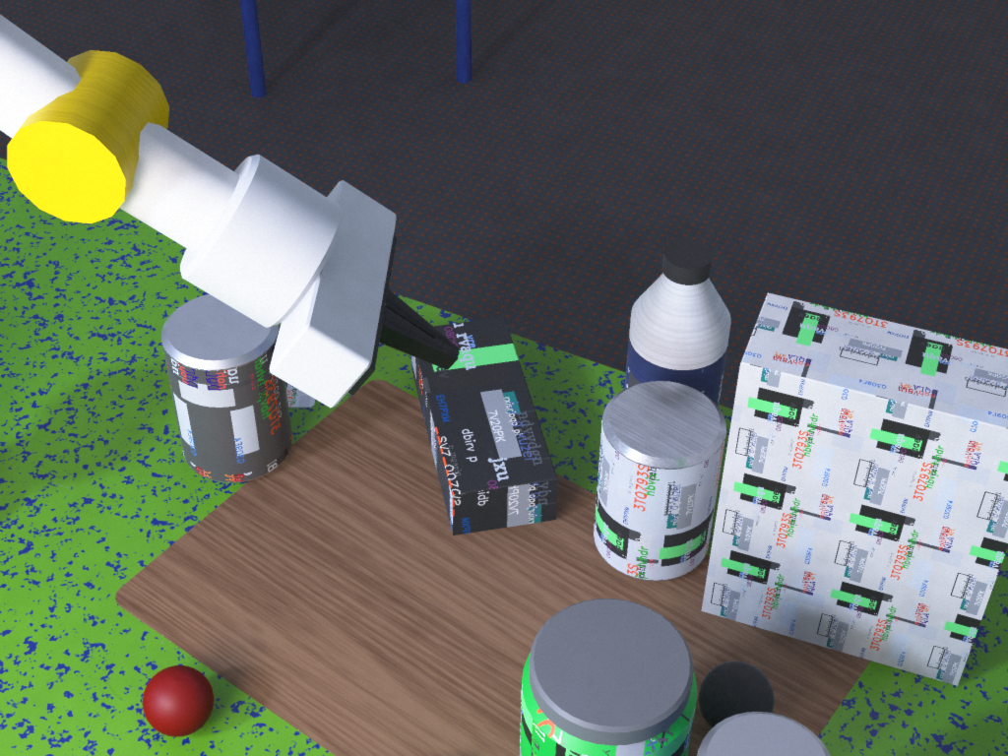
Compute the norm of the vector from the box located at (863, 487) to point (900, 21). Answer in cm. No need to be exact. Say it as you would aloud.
Two hundred thirty-eight centimetres
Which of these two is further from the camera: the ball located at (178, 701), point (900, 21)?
Point (900, 21)
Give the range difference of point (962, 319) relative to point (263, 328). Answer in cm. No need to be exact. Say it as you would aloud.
One hundred thirty-eight centimetres
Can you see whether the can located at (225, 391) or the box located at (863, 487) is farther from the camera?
The can
